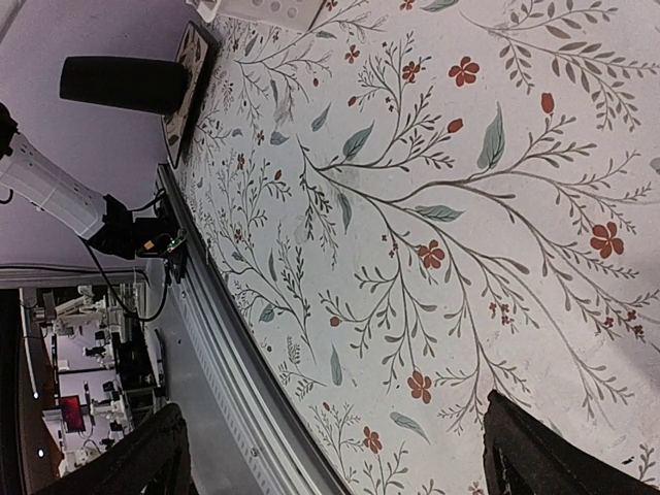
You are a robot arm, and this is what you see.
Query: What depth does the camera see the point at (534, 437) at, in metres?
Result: The point at (534, 437) sits about 0.066m away.
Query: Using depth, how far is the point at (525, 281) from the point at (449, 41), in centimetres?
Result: Roughly 12.8cm in a straight line.
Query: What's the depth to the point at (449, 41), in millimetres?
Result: Its depth is about 159mm.
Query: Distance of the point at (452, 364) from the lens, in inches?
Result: Depth: 6.5in.
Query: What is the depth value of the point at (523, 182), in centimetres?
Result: I'd estimate 13.5cm.
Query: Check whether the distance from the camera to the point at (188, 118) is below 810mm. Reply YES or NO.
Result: YES
